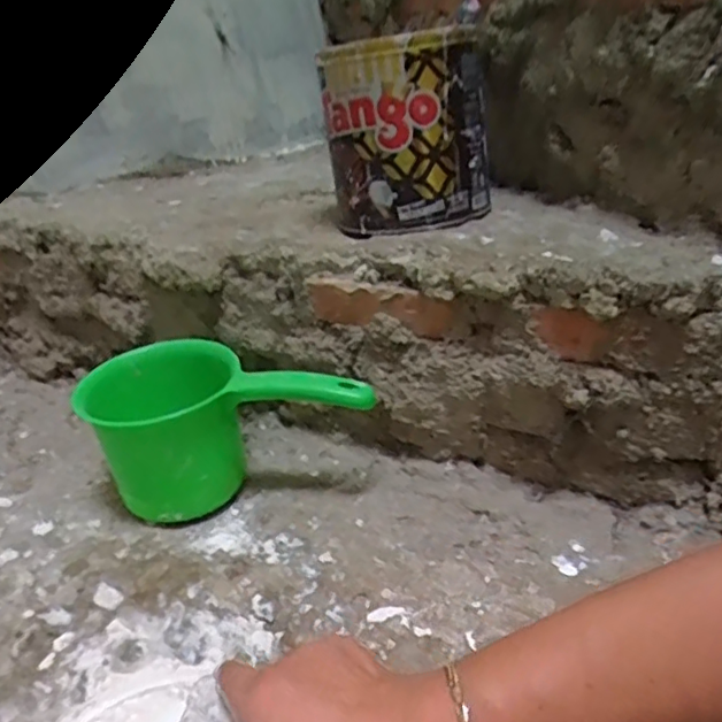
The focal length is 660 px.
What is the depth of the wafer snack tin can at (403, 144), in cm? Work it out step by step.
Endpoints: (394, 34), (421, 231)
True span ≈ 18.0 cm
Span in pixels = √((421 - 394)² + (231 - 34)²) = 199 px
Distance from the camera = focal length × true span / span in pixels = 660 × 18.0 / 199 = 59.7 cm
